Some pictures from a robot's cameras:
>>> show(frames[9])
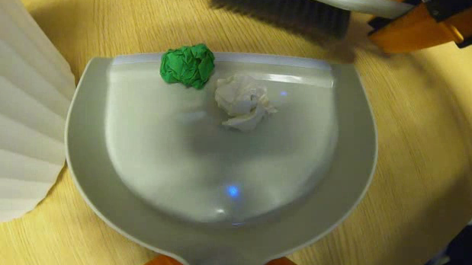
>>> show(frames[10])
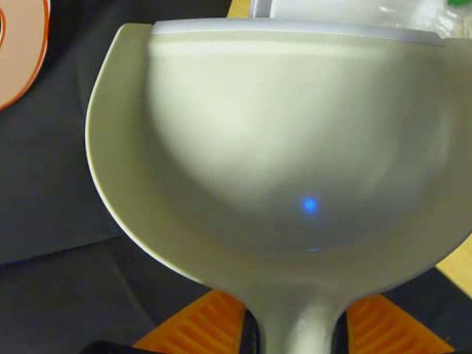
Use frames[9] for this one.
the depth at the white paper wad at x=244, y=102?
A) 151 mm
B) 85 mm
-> A
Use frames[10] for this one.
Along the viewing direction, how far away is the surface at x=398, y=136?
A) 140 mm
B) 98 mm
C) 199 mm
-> A
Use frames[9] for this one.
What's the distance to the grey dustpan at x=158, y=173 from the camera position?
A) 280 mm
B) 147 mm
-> B
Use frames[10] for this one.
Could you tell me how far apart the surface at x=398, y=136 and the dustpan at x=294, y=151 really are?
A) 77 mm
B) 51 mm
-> B
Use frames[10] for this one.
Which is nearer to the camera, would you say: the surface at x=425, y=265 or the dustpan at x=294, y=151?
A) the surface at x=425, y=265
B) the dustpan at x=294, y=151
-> A
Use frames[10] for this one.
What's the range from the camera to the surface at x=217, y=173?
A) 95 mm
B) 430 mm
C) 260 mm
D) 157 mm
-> D
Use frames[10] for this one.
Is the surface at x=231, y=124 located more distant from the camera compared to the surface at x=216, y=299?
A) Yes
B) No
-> A
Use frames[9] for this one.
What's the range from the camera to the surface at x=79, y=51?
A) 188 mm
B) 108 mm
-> A
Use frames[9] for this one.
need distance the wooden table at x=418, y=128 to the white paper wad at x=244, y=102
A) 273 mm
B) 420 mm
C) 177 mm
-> C
